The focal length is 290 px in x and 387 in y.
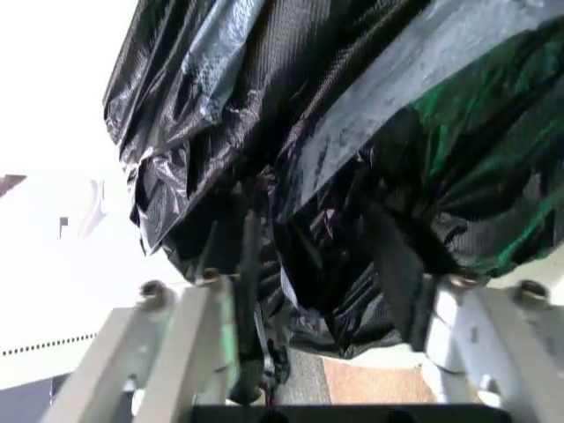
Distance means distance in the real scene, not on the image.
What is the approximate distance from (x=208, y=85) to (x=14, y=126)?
0.557 m

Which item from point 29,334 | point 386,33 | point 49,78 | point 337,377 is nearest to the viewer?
point 386,33

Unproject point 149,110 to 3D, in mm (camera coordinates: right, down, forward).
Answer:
(-65, -38, 142)

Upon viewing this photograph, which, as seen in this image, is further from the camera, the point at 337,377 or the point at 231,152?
the point at 337,377

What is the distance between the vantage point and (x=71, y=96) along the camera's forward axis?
18.48 inches

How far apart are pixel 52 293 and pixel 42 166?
594 mm

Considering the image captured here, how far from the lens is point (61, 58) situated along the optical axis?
1.377 ft

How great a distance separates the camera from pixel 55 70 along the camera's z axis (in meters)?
0.430

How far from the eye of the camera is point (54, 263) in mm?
1015

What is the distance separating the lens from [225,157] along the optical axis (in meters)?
0.137

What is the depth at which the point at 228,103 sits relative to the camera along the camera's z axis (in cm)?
12.9

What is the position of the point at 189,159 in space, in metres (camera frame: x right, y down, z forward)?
(-0.046, -0.020, 0.146)

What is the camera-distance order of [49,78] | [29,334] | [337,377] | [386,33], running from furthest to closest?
[29,334] → [337,377] → [49,78] → [386,33]

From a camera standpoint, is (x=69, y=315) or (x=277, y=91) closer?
(x=277, y=91)

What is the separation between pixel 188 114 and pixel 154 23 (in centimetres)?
3.4

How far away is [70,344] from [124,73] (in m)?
1.112

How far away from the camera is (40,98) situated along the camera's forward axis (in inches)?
17.92

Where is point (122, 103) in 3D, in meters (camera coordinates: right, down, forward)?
(-0.081, -0.042, 0.146)

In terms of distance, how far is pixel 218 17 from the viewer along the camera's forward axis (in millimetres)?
113

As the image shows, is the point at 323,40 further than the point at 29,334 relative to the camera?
No

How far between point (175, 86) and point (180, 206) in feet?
0.169

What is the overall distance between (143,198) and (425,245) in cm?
15.3

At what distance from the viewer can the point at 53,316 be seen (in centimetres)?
95.3
